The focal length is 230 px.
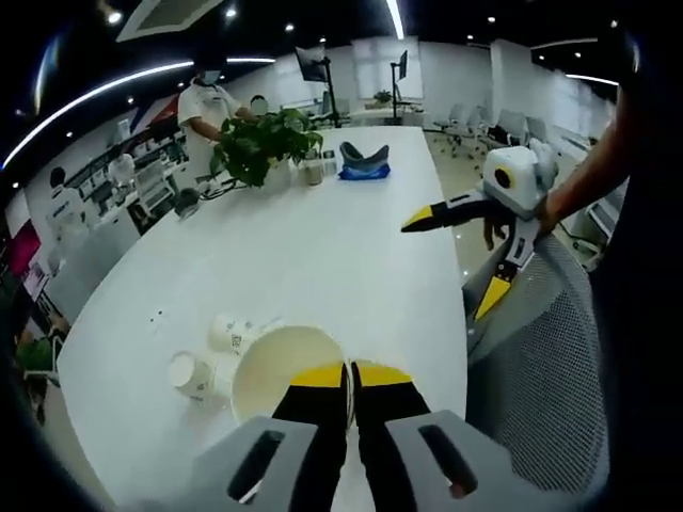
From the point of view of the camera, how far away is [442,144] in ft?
12.898

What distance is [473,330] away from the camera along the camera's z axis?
316 mm

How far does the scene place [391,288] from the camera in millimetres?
378

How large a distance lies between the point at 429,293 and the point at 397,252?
0.393ft

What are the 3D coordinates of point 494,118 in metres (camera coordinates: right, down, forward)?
(2.975, -2.754, 3.199)

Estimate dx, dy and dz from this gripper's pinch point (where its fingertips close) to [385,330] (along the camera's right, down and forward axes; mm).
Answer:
(60, 60, 195)

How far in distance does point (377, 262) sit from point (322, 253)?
0.118 m

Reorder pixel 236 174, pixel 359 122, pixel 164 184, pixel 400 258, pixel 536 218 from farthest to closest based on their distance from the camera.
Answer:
pixel 359 122 → pixel 164 184 → pixel 236 174 → pixel 400 258 → pixel 536 218

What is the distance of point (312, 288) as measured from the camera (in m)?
0.401

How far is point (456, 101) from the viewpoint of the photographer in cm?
383.2

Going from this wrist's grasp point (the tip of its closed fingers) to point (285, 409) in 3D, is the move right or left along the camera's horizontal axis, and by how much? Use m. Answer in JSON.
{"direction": "left", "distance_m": 0.019}

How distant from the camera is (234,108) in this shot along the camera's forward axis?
3.891ft

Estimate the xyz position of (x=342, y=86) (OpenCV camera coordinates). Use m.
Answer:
(-0.121, -4.031, 4.305)

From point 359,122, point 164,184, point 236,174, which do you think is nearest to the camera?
point 236,174

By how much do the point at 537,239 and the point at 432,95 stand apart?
5513 mm

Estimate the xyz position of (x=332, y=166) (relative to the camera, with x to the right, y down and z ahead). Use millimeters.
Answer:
(-55, -330, 796)

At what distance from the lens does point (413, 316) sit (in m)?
0.331

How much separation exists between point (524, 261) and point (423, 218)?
0.466ft

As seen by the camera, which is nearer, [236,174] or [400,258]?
[400,258]

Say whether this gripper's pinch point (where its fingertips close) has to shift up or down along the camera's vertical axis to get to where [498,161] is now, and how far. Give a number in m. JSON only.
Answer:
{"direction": "up", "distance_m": 0.148}

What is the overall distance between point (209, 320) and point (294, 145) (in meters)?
0.576

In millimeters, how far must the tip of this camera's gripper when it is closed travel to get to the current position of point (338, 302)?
247

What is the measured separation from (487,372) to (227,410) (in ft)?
1.227

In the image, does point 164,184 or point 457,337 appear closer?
point 457,337

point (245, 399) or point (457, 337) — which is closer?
point (245, 399)

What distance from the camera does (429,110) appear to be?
164.70 inches

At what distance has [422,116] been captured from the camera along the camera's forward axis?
8.606 feet
